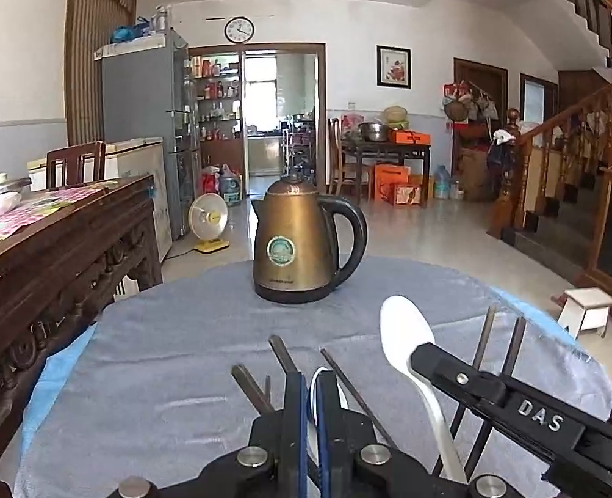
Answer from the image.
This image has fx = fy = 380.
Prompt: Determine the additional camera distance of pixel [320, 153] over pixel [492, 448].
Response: 4.44 metres.

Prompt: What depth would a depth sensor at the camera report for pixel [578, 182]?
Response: 2.96 metres.

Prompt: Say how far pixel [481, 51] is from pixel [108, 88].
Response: 4.77 metres.

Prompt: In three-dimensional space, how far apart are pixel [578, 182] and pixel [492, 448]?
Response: 3.73 metres.

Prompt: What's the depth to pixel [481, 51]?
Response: 4.45 metres.

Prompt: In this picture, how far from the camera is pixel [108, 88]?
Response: 2.59 metres.

